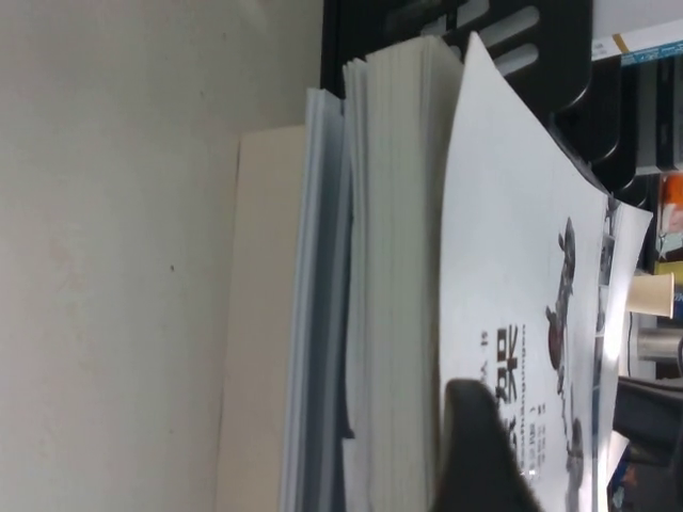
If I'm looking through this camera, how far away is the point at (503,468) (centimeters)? 8.0 cm.
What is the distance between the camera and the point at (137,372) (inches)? 7.0 in.
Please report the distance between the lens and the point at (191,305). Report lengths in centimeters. 19.5 cm.
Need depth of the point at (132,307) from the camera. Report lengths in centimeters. 17.6 cm.
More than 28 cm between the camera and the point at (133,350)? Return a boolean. False
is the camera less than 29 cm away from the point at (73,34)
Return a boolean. True
